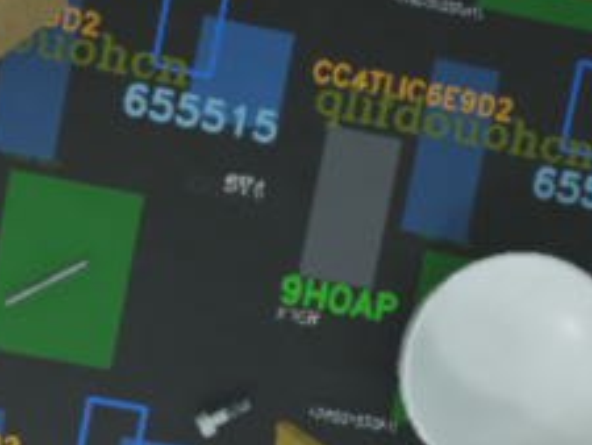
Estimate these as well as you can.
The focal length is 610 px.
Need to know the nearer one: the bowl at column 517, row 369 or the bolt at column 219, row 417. bolt
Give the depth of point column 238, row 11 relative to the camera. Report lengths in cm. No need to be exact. 43
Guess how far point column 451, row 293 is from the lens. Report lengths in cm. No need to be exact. 47
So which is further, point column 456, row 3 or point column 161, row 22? point column 456, row 3
